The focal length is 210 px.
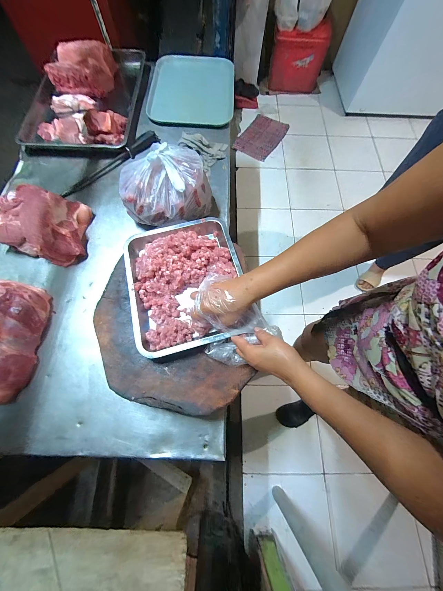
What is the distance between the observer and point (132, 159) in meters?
0.782

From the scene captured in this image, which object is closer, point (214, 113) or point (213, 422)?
point (213, 422)

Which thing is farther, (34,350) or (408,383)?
(34,350)

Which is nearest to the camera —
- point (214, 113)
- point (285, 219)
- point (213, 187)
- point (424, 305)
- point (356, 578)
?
point (424, 305)

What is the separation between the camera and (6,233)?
1.908 ft

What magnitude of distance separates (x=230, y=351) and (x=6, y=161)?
6.744 feet

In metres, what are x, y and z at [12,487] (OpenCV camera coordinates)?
(-0.573, 0.527, 0.576)

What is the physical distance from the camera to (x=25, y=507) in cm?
56.0

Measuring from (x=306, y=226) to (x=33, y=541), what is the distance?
5.509 feet

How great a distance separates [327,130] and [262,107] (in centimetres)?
63.4

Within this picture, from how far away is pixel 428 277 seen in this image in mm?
223

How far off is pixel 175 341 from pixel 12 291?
0.486 metres

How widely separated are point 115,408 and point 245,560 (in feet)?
2.885

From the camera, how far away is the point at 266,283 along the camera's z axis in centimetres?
37.2

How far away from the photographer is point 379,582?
85.5 cm

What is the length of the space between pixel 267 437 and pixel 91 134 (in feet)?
4.888

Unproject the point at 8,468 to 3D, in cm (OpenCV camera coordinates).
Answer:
(-61.0, 49.4, 60.1)

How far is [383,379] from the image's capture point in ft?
1.109

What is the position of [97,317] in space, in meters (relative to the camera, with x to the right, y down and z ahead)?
(-0.289, 0.051, 0.489)

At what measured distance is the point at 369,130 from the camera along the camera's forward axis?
6.112ft

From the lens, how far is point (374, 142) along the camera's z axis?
1.808 m

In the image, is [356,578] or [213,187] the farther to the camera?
[356,578]

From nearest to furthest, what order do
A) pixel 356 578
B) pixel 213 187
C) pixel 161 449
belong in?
pixel 161 449
pixel 213 187
pixel 356 578
